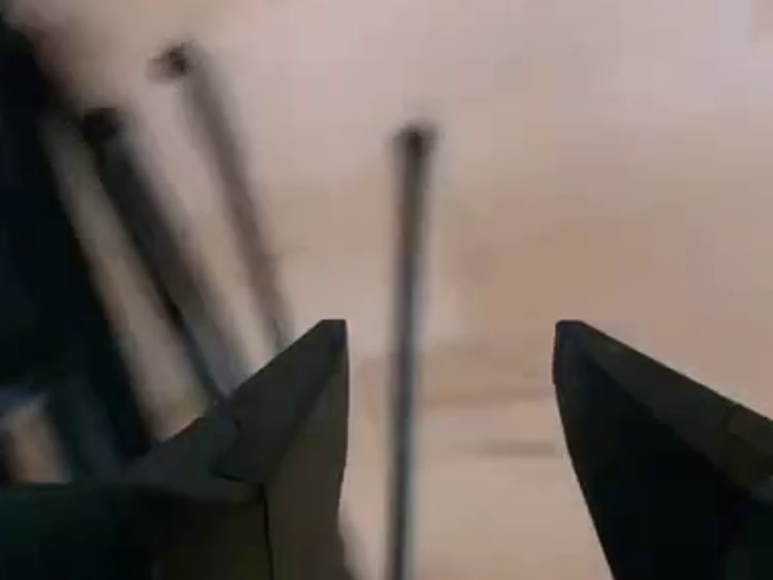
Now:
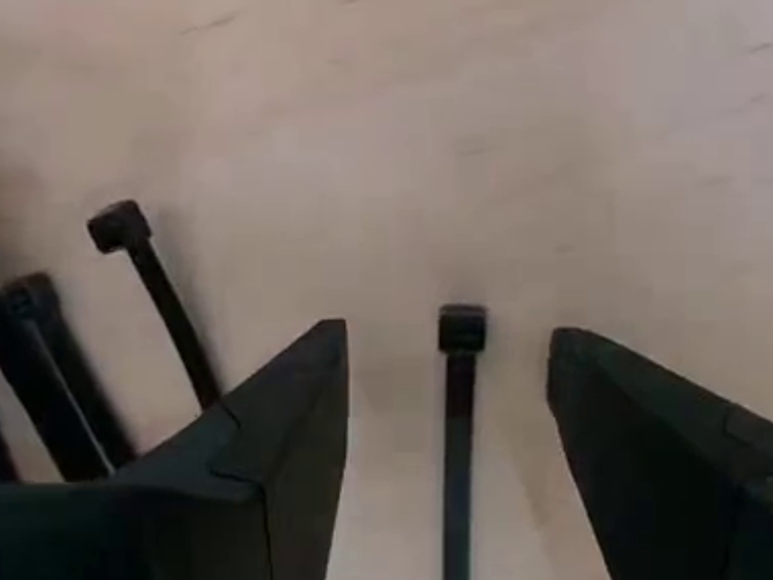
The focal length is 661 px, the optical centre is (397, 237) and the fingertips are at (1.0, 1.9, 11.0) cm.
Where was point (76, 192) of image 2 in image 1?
[139, 40]
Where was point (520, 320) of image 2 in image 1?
[461, 129]
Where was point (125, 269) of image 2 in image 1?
[172, 97]
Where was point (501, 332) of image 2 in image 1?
[447, 138]
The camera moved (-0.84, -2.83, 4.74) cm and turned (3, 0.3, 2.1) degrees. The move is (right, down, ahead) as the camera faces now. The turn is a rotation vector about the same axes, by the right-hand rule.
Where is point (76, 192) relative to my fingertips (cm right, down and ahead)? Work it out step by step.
Same point in image 1: (139, 40)
Lens distortion: small
With the camera's turn undone = (139, 40) rotated by (-3, -0.3, -2.1) degrees = (132, 86)
Shift in y = 86 − 192 = -106 px
Pixels from centre = 86 − 237 = -151 px
Depth = (focal length × move down − pixels from centre × move ahead) / shift = (661 × (-2.83) − (-151) × 4.74) / (-106) = (-1870.63 − (-715.74)) / (-106) = -1154.89 / (-106) = 10.9 cm
Right of the camera = (x − centre x) × depth / focal length = (76 − 397) × 10.9 / 661 = -5.3 cm
Down from the camera = (y − centre y) × depth / focal length = (192 − 237) × 10.9 / 661 = -0.7 cm
Offset = (right, down, depth) − fingertips = (-5.3, -0.7, 10.9) − (1.0, 1.9, 11.0) = (-6.3, -2.6, -0.1) cm
If I closed now, would that point be between the fingertips? no
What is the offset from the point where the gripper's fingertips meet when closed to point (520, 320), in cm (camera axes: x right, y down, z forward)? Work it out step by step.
Same point in image 1: (461, 129)
Lens distortion: small
With the camera's turn undone = (461, 129) rotated by (-3, -0.3, -2.1) degrees = (454, 162)
Shift in y = 162 − 320 = -158 px
Pixels from centre = 162 − 237 = -75 px
Depth = (focal length × move down − pixels from centre × move ahead) / shift = (661 × (-2.83) − (-75) × 4.74) / (-158) = (-1870.63 − (-355.5)) / (-158) = -1515.13 / (-158) = 9.6 cm
Right of the camera = (x − centre x) × depth / focal length = (520 − 397) × 9.6 / 661 = 1.8 cm
Down from the camera = (y − centre y) × depth / focal length = (320 − 237) × 9.6 / 661 = 1.2 cm
Offset = (right, down, depth) − fingertips = (1.8, 1.2, 9.6) − (1.0, 1.9, 11.0) = (0.8, -0.7, -1.4) cm
If I closed now, would that point be between the fingertips? maybe
